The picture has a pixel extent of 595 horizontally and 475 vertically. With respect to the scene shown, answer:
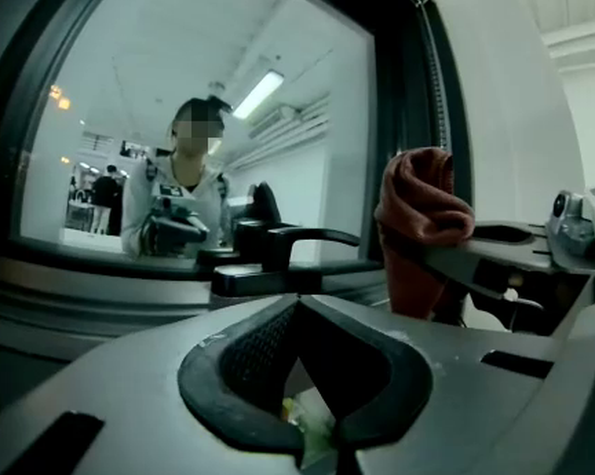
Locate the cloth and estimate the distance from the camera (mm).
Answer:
(423, 208), 138 mm

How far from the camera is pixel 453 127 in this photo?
0.336 metres

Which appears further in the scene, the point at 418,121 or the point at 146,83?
the point at 146,83

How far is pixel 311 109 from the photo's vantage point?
251.1cm

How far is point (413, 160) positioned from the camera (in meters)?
0.146

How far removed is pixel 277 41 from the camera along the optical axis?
4.648 feet

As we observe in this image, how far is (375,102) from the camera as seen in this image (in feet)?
1.536

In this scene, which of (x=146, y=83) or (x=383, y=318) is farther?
(x=146, y=83)

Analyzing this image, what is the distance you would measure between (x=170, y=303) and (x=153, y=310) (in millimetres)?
14

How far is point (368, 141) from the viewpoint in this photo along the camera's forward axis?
0.504m

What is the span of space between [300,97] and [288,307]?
2930 millimetres

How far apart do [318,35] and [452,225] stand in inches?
84.45

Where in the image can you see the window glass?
[219, 119]

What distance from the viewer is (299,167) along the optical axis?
323.7 centimetres

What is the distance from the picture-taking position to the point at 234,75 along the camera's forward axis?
1.766 meters

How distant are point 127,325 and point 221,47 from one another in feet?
8.178

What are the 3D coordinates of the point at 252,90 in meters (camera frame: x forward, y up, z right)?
(1.877, 1.603, -0.498)

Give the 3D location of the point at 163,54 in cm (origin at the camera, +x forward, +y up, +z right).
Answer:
(149.4, 197.9, -153.9)

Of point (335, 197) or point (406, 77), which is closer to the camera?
point (406, 77)
